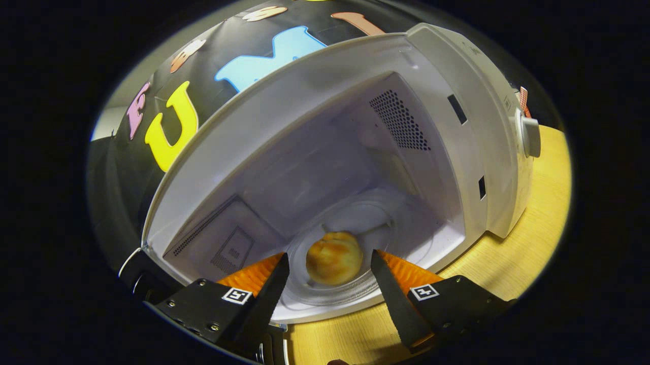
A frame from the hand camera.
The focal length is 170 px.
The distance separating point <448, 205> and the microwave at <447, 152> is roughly 6.9 centimetres.
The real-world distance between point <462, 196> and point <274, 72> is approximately 16.1 centimetres.
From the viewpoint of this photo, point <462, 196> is 10.4 centimetres away.
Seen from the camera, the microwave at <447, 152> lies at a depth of 9.0 centimetres.
